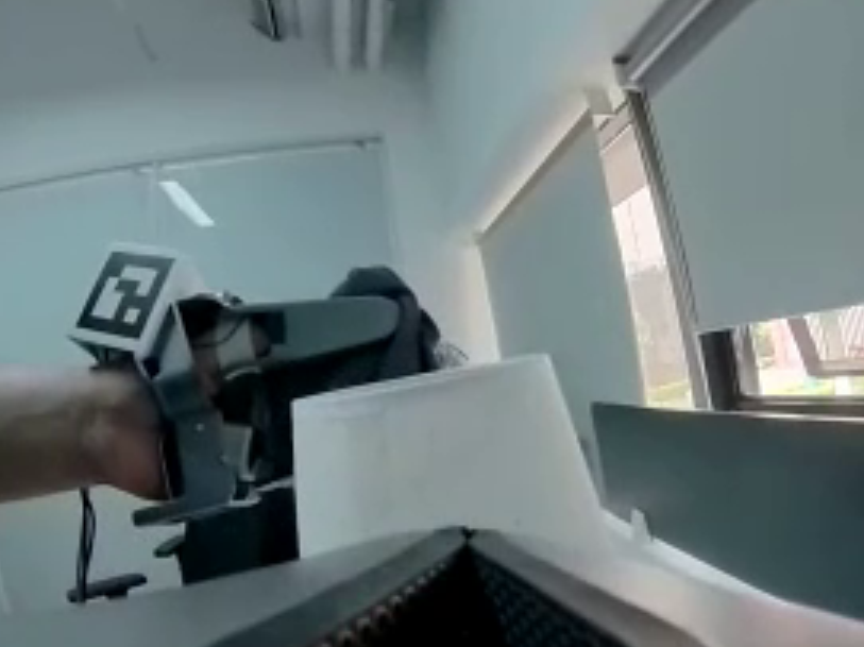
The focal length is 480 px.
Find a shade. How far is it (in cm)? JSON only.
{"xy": [438, 454], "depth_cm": 14.7}
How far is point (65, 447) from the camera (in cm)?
20.7
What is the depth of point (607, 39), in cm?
100.1
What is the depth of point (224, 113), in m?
2.464
